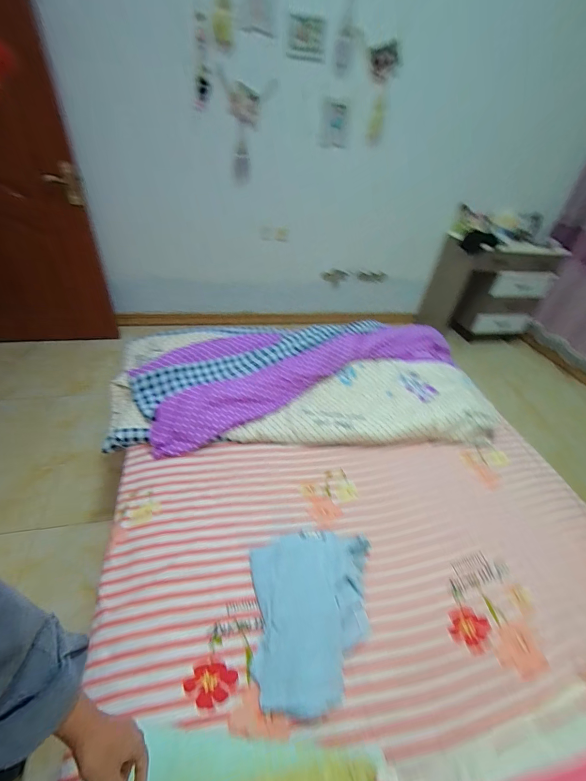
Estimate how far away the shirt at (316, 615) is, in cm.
75.4
